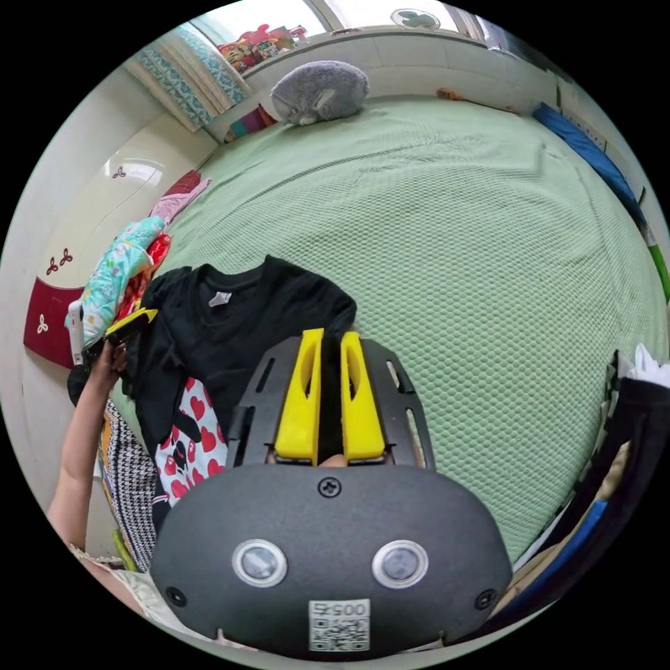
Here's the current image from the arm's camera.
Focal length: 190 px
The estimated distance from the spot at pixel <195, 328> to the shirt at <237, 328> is 10.4 cm.
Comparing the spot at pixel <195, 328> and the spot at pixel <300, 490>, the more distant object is the spot at pixel <195, 328>.
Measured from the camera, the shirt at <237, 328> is 24.6 cm away.
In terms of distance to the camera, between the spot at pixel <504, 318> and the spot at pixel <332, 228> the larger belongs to the spot at pixel <332, 228>.
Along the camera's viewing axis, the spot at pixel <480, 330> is 14.9 cm out.
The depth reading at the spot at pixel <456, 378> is 14.7 cm.
